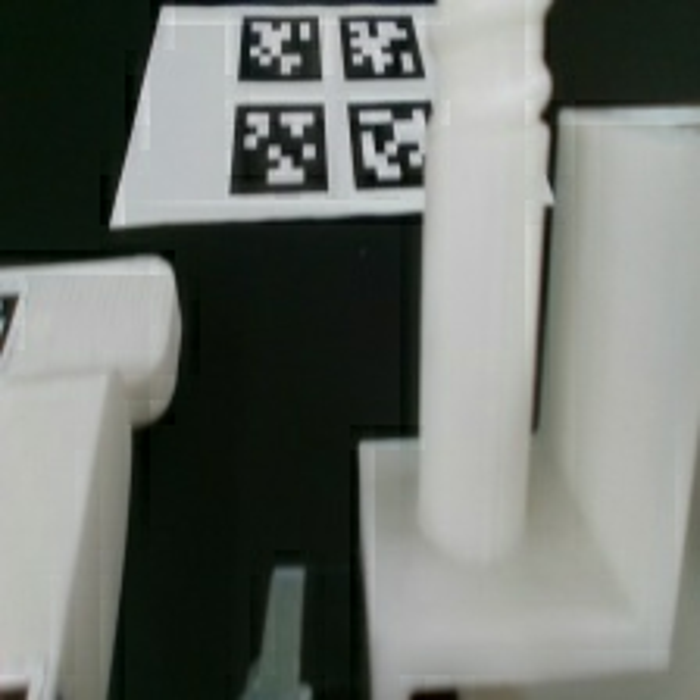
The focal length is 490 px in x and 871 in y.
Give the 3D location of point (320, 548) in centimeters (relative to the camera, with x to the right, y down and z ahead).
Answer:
(-1.1, 3.7, 15.8)

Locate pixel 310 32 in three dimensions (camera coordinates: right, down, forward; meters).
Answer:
(-0.028, -0.109, 0.309)

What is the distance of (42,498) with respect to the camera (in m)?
0.130

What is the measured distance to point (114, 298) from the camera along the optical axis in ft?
0.567

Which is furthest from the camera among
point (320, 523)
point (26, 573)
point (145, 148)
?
point (145, 148)

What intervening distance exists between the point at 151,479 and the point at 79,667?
4.8 centimetres

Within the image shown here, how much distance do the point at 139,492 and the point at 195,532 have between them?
0.022 meters

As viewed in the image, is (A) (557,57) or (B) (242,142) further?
(A) (557,57)

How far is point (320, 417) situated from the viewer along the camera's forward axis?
0.593ft

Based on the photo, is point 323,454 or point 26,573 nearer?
point 26,573

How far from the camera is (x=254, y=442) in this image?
17.5cm

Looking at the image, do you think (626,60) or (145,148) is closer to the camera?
(145,148)

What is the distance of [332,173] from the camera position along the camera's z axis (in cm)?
24.6

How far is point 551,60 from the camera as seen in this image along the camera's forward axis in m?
0.303

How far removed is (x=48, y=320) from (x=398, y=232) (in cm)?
14.0

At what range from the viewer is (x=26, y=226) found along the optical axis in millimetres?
221

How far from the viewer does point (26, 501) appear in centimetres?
12.9

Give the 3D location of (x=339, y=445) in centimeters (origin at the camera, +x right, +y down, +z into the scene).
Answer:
(-0.6, 2.0, 17.5)

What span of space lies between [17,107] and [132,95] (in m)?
0.059

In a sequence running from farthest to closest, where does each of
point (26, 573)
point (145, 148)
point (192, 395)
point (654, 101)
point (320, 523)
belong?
point (654, 101) → point (145, 148) → point (192, 395) → point (320, 523) → point (26, 573)

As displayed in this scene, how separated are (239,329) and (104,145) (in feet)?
0.358

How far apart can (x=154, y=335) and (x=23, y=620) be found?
65 millimetres

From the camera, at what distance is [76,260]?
0.213 meters
